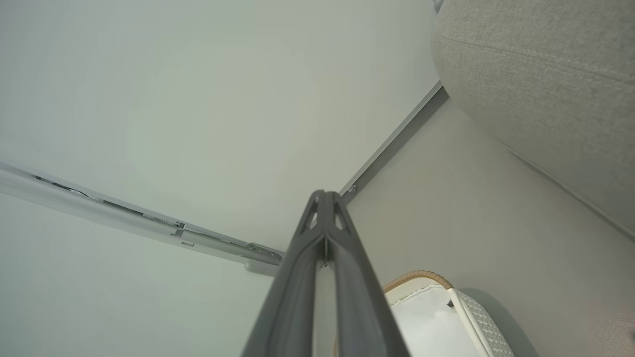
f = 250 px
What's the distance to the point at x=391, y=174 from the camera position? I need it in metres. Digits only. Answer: 0.797
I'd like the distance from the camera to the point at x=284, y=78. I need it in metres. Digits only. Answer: 0.624
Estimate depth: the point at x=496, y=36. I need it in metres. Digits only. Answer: 0.237
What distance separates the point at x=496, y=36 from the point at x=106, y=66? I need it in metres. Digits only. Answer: 0.755
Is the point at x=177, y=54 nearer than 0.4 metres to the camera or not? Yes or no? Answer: No.
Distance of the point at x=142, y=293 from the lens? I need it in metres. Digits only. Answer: 0.605
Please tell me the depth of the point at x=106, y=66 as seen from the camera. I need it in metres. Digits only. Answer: 0.548
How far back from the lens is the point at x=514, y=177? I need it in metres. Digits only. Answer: 0.480
